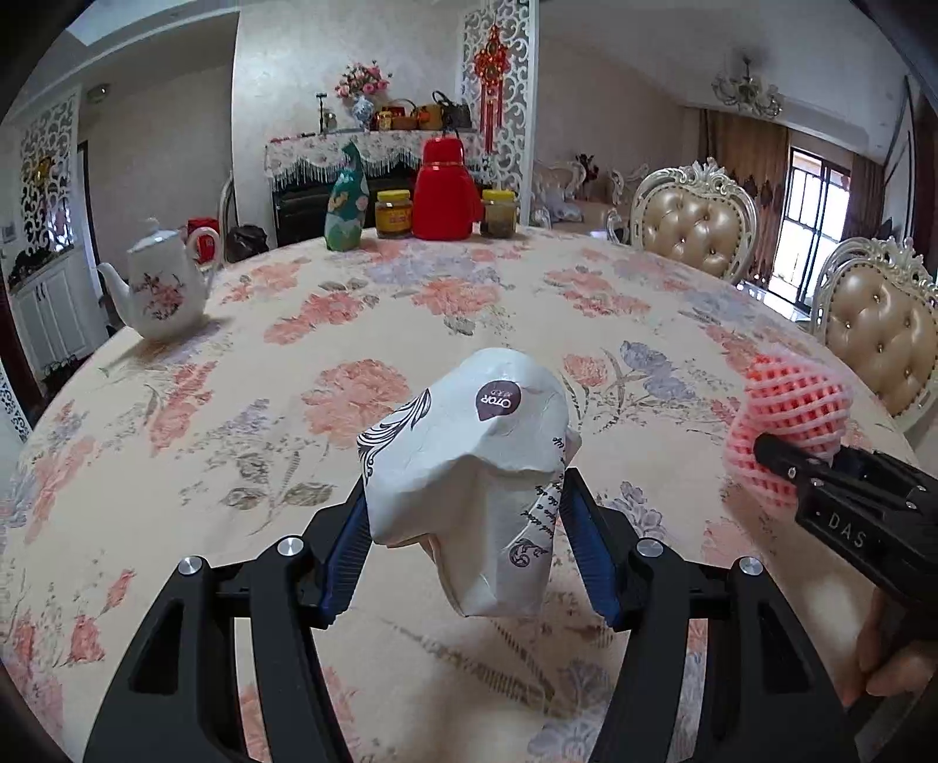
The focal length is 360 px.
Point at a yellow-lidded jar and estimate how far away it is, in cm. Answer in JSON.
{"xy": [392, 208], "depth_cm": 73.9}
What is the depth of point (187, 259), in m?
0.35
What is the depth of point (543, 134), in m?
2.87
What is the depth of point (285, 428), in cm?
25.0
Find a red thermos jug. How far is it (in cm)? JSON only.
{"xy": [447, 205], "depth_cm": 71.5}
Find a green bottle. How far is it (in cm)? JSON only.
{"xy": [350, 192], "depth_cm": 63.5}
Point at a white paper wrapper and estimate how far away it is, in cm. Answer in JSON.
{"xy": [464, 467], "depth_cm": 9.0}
